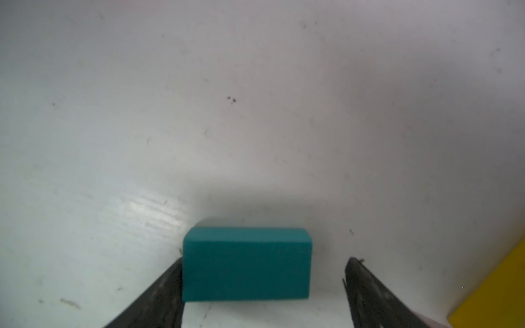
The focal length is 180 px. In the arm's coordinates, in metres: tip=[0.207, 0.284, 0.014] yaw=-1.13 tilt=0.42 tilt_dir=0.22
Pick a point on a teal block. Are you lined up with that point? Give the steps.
Teal block: at (247, 262)
Where the gripper would land: (271, 269)
Offset right in the picture ≈ -0.012 m
Offset up in the picture ≈ 0.009 m
Picture right, in the arm's axes = (cos(yaw), sin(yaw)) = (cos(-1.13), sin(-1.13)) = (0.427, -0.904)
Picture up, in the arm's axes = (-sin(yaw), cos(yaw)) = (0.904, 0.427)
Move = offset right · picture right + offset up · picture up = -0.012 · (0.427, -0.904) + 0.009 · (0.904, 0.427) = (0.003, 0.015) m
New position = tip + move = (0.207, 0.284) + (0.003, 0.015) = (0.210, 0.299) m
Length of the move = √(0.003² + 0.015²) = 0.015 m
Lined up (within 0.02 m)? 0.015 < 0.02, so yes
